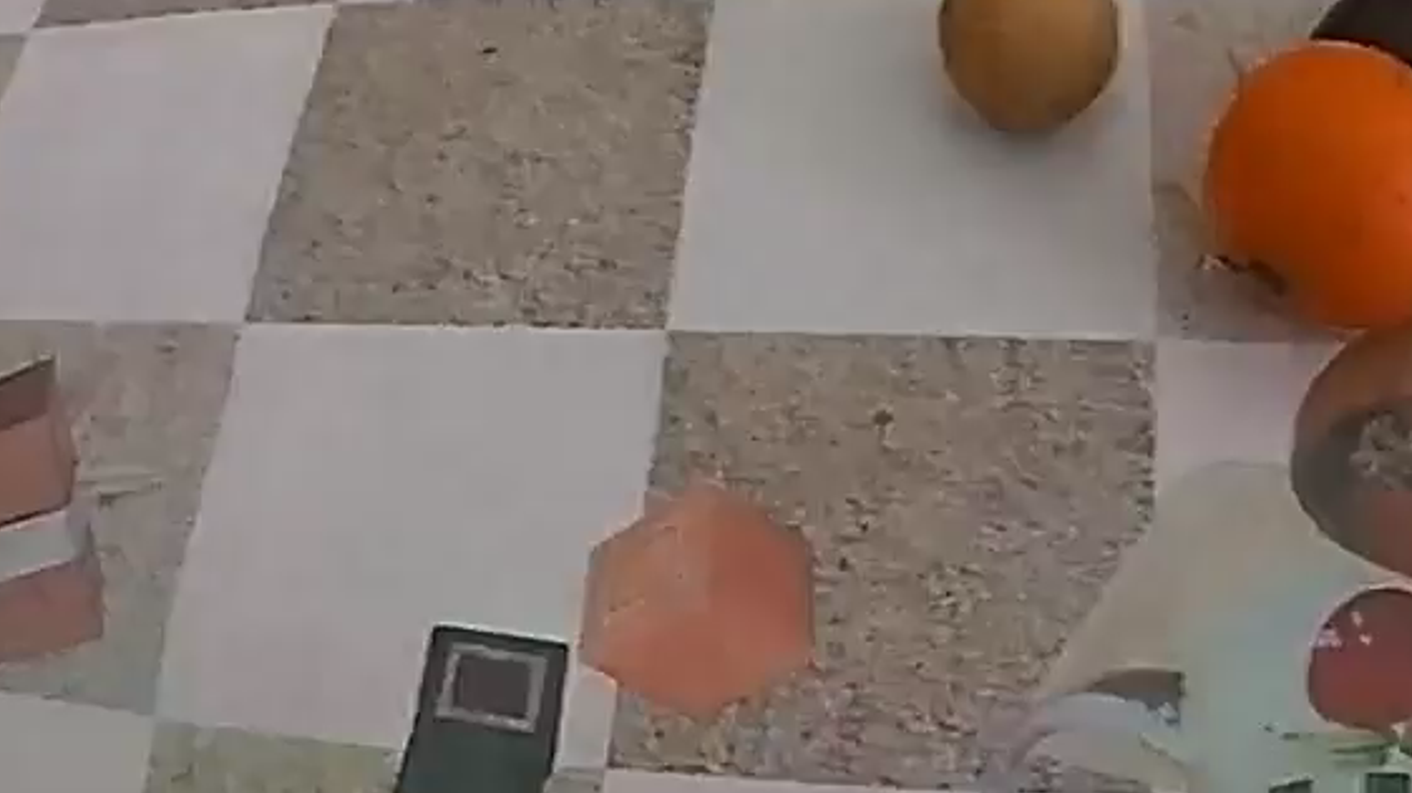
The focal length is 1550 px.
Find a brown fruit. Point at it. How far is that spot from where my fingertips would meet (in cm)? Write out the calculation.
Where the fingertips would meet: at (789, 773), depth: about 13.1 cm
Brown fruit: at (1023, 36), depth: about 20.4 cm
Forward = object depth - fingertip depth = 20.4 - 13.1 = 7.3 cm
Right of the fingertips: about 3.1 cm
Down from the fingertips: about -8.0 cm
Total distance = sqrt(forward^2 + right^2 + down^2) = sqrt(7.3^2 + 3.1^2 + (-8.0)^2) = 11.3 cm
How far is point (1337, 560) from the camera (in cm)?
18.7
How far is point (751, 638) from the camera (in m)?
0.194
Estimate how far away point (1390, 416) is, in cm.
19.4
